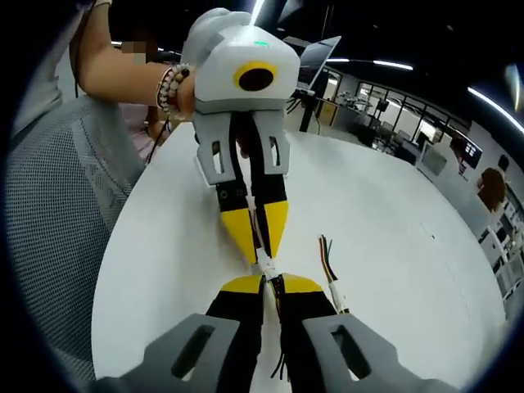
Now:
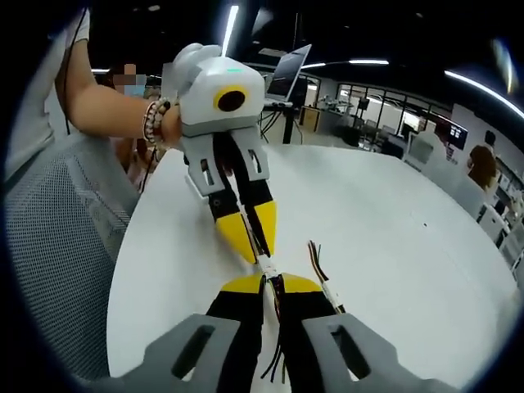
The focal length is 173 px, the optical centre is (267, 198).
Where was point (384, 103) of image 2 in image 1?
[403, 108]
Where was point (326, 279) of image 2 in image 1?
[334, 279]
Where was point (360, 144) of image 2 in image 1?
[374, 145]
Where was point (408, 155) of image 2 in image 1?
[420, 164]
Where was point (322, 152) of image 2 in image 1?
[339, 146]
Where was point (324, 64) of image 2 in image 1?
[348, 60]
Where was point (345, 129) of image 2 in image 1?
[360, 128]
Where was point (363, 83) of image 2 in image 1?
[385, 85]
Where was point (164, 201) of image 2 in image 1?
[169, 176]
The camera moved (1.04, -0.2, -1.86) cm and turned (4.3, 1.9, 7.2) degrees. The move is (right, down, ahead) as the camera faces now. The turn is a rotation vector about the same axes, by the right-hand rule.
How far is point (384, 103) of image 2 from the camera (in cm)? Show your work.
In image 1: (403, 108)
Lens distortion: too large to triangulate
Depth ≈ 389.0 cm
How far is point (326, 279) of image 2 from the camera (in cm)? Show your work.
In image 1: (334, 279)
Lens distortion: too large to triangulate
Depth ≈ 17.8 cm
